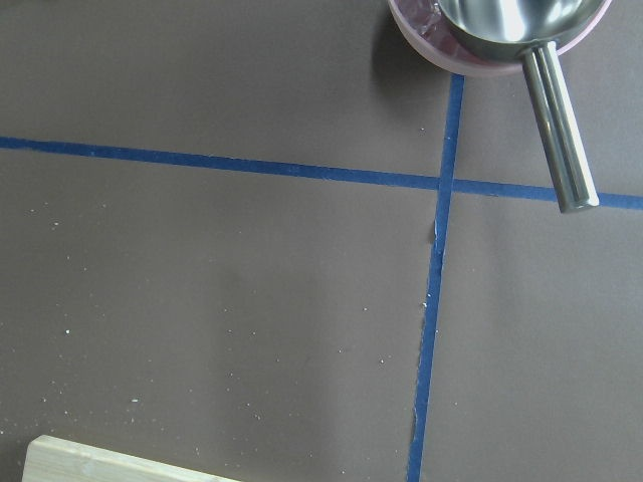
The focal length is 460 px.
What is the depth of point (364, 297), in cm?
36.8
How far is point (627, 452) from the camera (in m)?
0.353
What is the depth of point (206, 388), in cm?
37.9
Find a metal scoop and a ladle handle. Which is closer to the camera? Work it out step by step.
Metal scoop: pixel (503, 30), depth ~ 27.3 cm
Ladle handle: pixel (570, 173), depth ~ 24.8 cm
Depths: 24.8 < 27.3
Closer: ladle handle
